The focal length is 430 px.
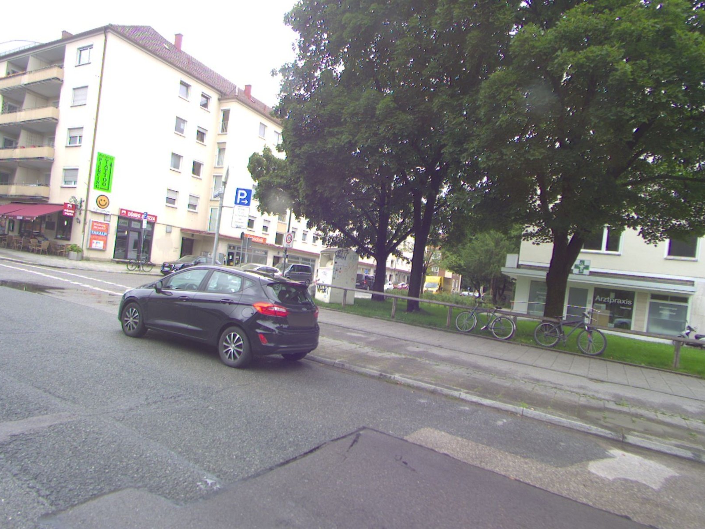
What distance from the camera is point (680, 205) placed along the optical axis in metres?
15.5

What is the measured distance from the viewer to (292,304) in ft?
22.0

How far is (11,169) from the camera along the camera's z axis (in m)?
36.3

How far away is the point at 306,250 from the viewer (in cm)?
4794

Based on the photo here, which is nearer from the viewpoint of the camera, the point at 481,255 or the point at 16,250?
the point at 16,250

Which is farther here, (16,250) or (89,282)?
(16,250)

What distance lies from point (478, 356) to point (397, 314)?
5.41 m

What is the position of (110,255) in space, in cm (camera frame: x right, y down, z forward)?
(-1684, -55, 2997)

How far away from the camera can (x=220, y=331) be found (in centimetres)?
666

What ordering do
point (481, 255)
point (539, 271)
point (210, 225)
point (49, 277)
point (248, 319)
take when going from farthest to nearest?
point (481, 255), point (210, 225), point (539, 271), point (49, 277), point (248, 319)

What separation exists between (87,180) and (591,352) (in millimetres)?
30519

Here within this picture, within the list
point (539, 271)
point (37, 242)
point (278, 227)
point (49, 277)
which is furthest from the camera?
point (278, 227)

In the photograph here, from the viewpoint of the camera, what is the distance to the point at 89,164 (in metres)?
28.8

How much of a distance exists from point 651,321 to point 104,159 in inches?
1355

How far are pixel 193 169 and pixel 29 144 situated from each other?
12.3 meters

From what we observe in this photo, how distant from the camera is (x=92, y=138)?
28.8 meters

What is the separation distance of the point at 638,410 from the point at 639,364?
4.80 meters

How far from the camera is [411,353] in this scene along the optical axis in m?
9.40

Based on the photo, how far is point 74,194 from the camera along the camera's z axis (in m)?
29.4

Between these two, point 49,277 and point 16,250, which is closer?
point 49,277

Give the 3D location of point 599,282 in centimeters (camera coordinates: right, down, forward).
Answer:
(1336, 98, 2380)

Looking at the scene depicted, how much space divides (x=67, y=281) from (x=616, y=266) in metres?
26.3

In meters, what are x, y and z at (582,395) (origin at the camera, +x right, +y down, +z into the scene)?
(3.94, 2.17, 7.46)
